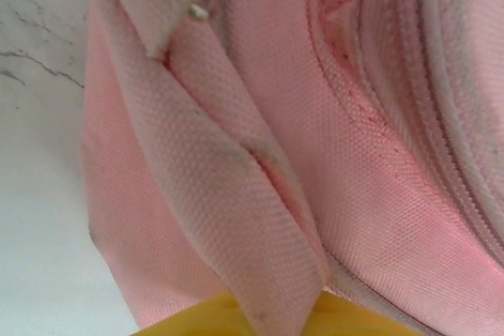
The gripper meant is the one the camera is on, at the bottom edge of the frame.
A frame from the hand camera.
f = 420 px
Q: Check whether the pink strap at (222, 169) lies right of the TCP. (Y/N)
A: N
